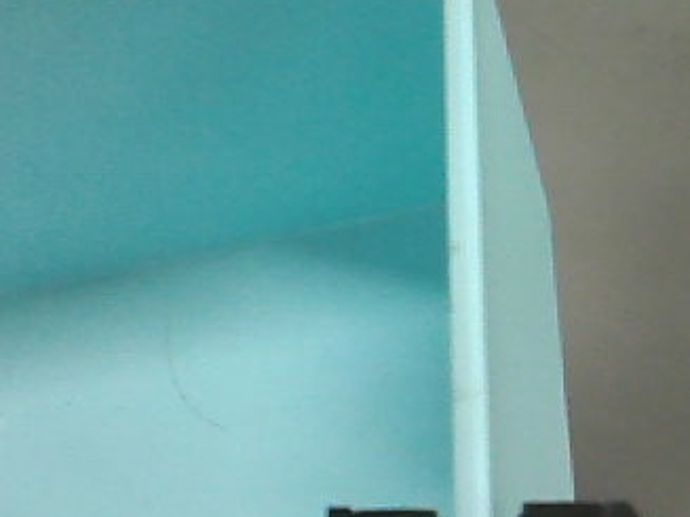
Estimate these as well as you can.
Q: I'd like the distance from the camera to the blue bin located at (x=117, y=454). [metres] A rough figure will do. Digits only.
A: 0.25
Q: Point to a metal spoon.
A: no metal spoon in this image
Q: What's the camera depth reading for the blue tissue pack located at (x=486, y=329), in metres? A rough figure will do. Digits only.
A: no blue tissue pack in view
